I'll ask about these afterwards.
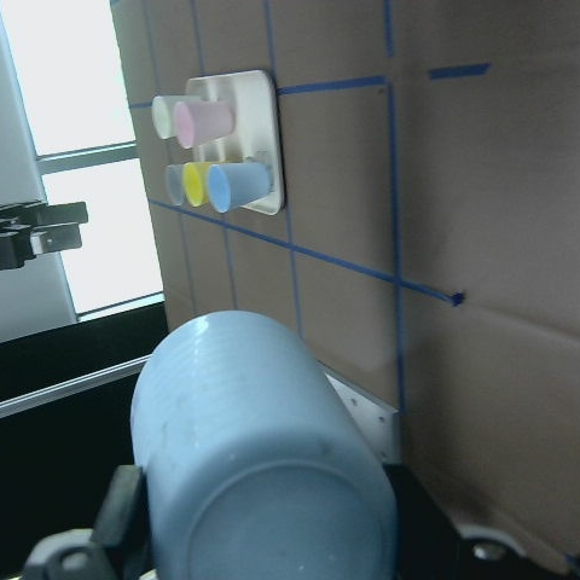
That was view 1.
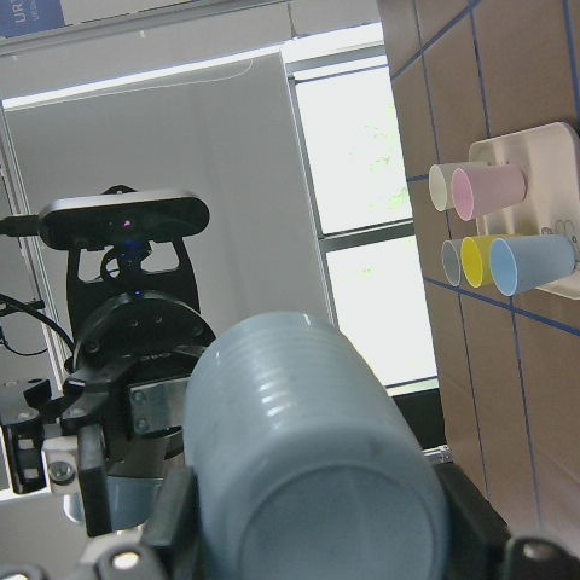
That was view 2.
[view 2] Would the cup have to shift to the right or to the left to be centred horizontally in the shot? left
